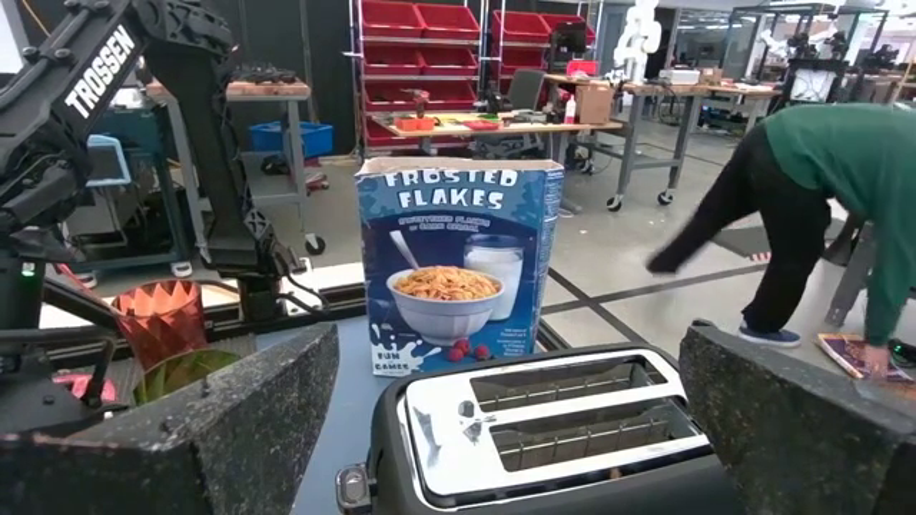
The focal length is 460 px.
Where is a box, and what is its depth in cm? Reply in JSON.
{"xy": [460, 209], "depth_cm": 47.5}
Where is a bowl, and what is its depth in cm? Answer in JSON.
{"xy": [447, 321], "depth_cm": 52.5}
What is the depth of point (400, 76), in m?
3.650
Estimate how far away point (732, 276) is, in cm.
263.5
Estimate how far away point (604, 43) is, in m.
4.746
